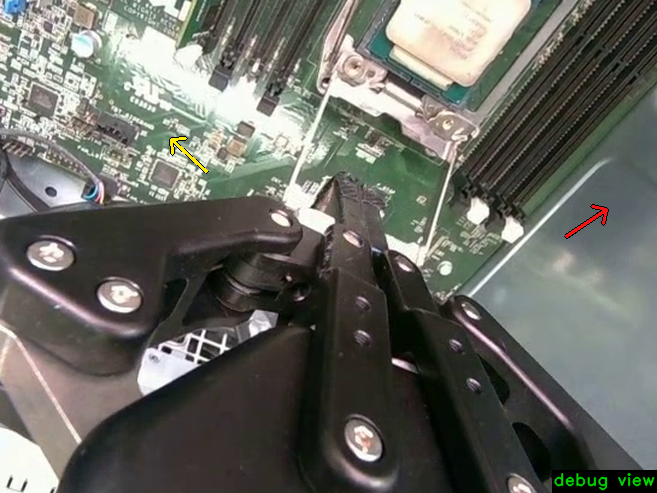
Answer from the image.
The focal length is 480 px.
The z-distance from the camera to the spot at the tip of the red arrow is 19.9cm.
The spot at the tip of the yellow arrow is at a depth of 20.9cm.
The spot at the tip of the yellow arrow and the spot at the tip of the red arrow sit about 18.7cm from each other.
